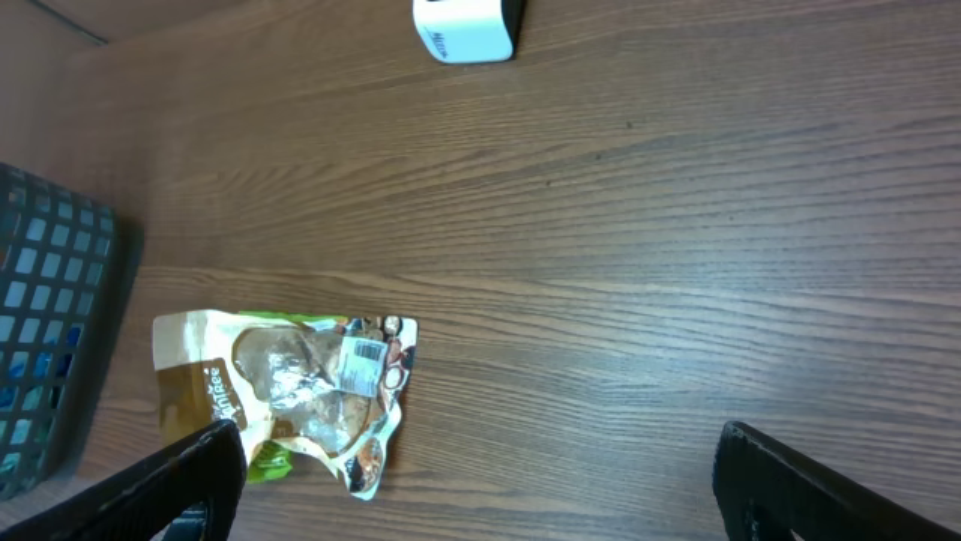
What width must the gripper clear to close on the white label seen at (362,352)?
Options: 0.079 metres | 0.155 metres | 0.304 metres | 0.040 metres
0.040 metres
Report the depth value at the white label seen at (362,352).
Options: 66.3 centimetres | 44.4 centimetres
44.4 centimetres
